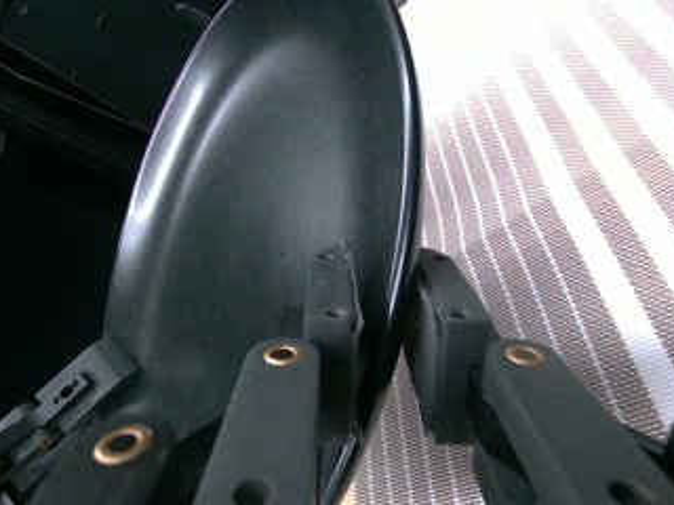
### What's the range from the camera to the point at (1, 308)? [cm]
126 cm.

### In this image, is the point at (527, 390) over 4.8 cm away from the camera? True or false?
true

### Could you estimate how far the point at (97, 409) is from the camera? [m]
Depth: 0.21 m.

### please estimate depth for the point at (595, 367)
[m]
0.18 m.

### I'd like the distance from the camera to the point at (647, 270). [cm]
That's 17 cm.

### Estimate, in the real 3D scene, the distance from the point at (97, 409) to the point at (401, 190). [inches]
Around 7 in.

